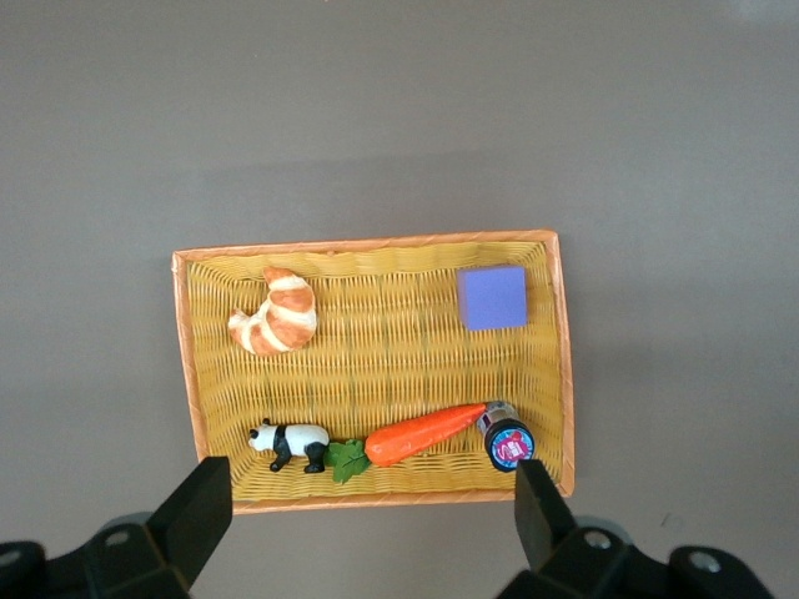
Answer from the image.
When the wrist drifts right in the image from above the purple cube at (492, 293), is it going away from or toward the croissant?
away from
If the camera were centred on the purple cube at (492, 293) and should pan to centre the croissant, which pan direction would be an error, left or right?
right
